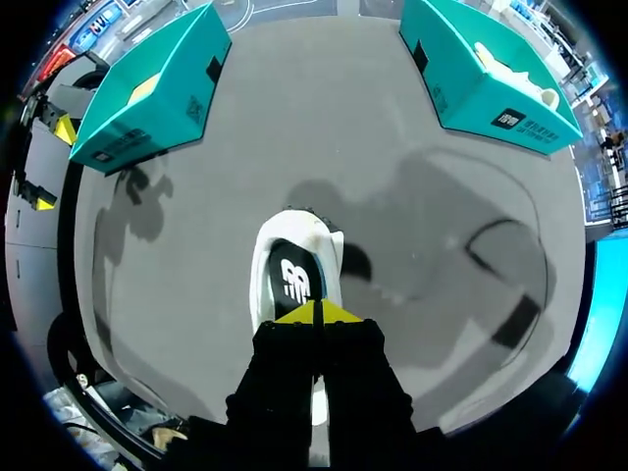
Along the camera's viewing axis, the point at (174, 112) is 21.4 centimeters out.
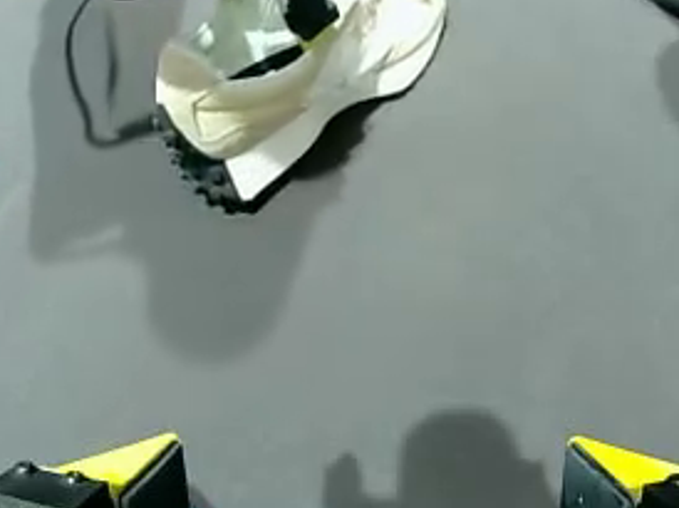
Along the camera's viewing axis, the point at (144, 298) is 36.7 centimeters out.
